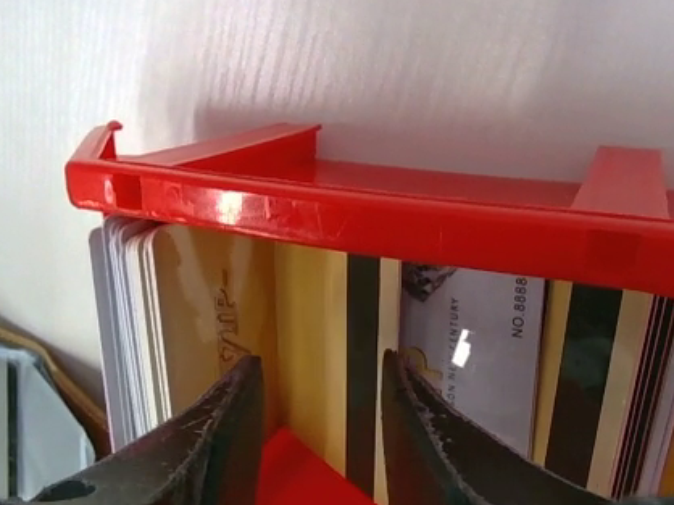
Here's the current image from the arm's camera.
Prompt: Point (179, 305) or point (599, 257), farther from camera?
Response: point (179, 305)

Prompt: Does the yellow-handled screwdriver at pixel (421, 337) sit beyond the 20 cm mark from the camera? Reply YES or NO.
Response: No yellow-handled screwdriver in view, so I can't say.

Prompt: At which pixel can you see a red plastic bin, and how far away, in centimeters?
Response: (468, 221), 10 cm

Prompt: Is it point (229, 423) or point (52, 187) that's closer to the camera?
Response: point (229, 423)

